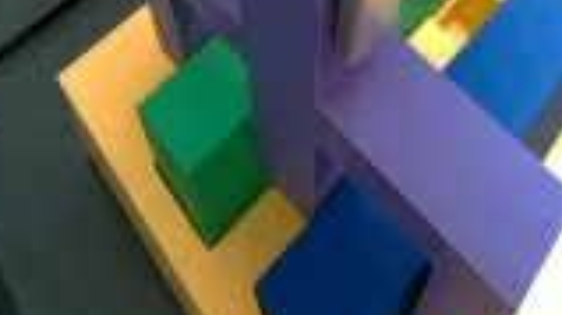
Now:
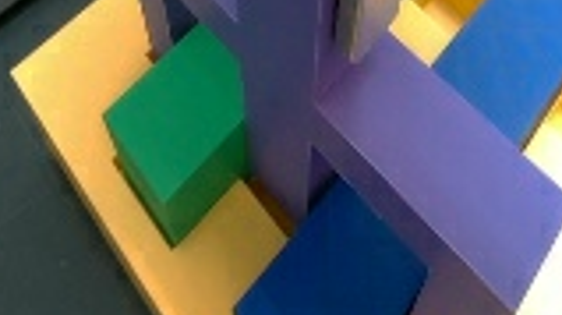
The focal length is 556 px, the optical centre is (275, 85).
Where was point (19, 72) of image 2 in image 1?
[65, 77]
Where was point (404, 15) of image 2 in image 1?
[424, 33]
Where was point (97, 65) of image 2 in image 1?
[138, 74]
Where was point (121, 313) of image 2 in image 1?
[155, 307]
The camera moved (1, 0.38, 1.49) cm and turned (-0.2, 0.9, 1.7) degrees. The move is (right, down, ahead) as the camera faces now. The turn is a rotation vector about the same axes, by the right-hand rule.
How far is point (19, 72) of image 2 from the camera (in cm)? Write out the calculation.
In image 1: (65, 77)
Lens distortion: small
With the camera's turn undone = (65, 77) rotated by (0.2, -0.9, -1.7) degrees = (55, 81)
Shift in x = 55 - 19 = 36 px
Pixels from centre = 55 - 275 = -220 px
Depth = (focal length · move right - pixels from centre · move ahead) / shift = (556 · 1 - (-220) · 1.49) / 36 = (556 - (-327.8)) / 36 = 883.8 / 36 = 24.5 cm
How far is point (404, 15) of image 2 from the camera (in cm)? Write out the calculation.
In image 1: (424, 33)
Lens distortion: small, but non-square pixels can throw off triangulation
Estimated depth ≈ 24.9 cm
